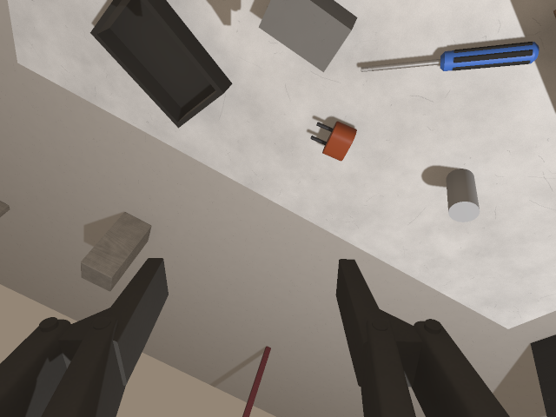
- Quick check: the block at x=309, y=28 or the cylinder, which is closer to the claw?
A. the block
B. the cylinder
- A. the block
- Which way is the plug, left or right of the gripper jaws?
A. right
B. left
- A. right
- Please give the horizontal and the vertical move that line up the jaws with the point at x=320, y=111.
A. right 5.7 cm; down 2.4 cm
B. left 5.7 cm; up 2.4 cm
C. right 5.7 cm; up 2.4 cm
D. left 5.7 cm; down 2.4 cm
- C. right 5.7 cm; up 2.4 cm
